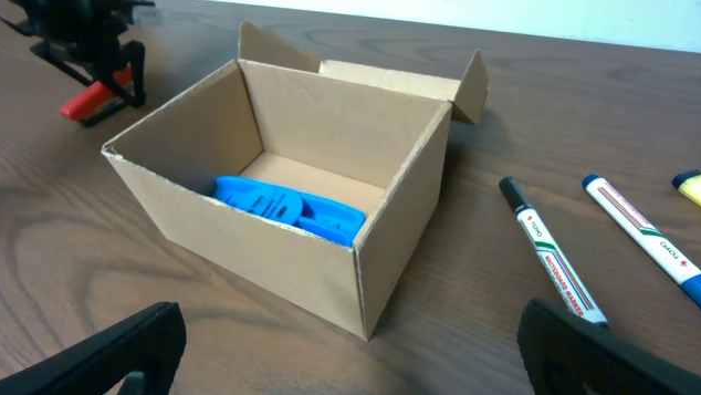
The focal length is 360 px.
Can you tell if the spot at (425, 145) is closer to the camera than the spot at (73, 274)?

Yes

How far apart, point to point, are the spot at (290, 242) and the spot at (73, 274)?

21.9 cm

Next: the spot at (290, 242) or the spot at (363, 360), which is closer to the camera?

The spot at (290, 242)

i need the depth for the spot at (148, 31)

66.5 cm

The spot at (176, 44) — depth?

60.7 cm

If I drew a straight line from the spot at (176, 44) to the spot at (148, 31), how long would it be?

11.1 cm

